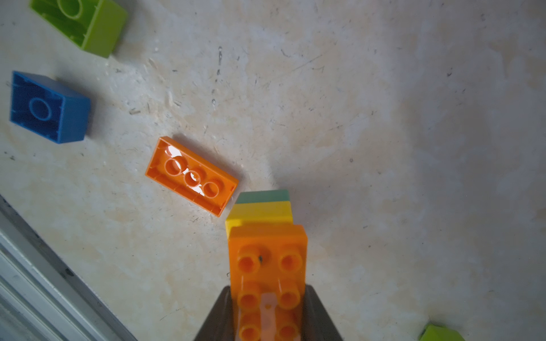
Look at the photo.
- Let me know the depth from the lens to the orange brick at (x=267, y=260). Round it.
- About 7 cm
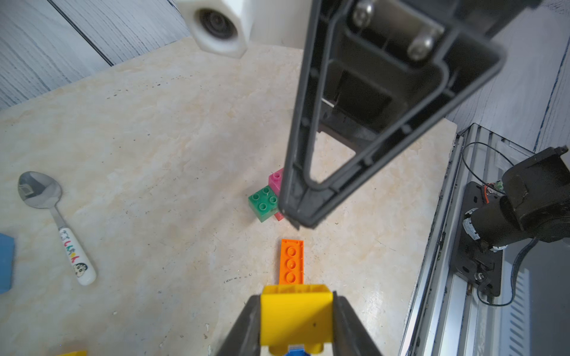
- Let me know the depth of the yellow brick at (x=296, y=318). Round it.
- About 8 cm
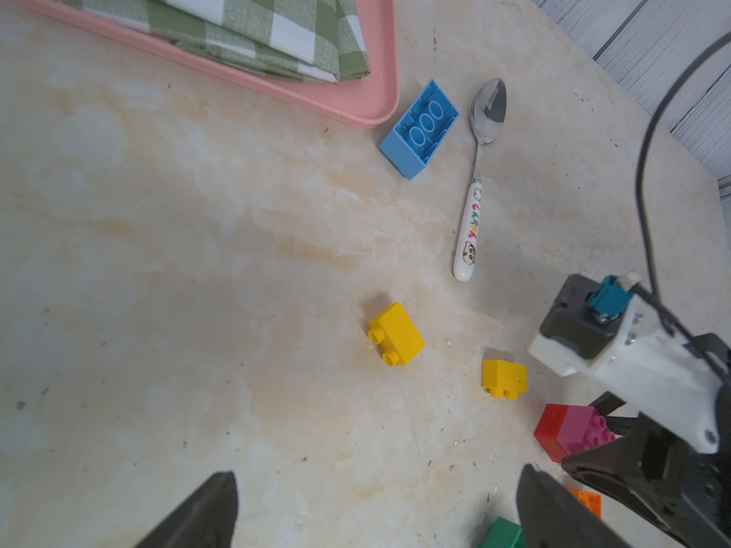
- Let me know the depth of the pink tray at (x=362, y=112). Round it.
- About 24 cm
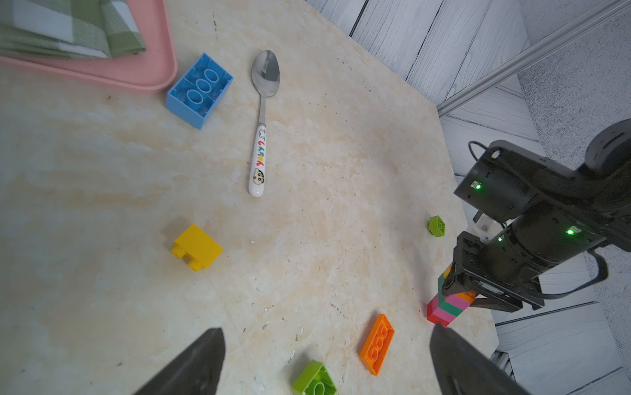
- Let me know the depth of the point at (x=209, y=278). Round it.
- About 19 cm
